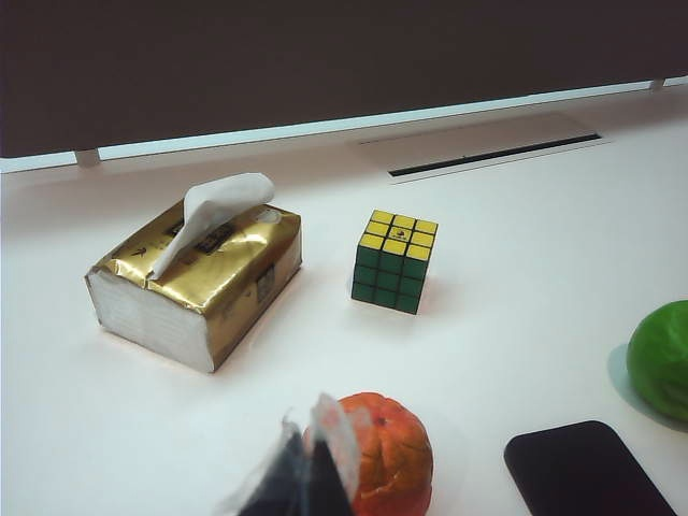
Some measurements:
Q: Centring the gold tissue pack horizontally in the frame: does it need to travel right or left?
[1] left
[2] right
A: [2] right
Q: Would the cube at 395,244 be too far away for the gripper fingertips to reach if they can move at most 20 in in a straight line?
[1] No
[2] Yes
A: [1] No
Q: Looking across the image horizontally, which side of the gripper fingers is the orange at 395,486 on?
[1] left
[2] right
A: [2] right
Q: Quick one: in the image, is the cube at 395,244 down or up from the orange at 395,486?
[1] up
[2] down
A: [1] up
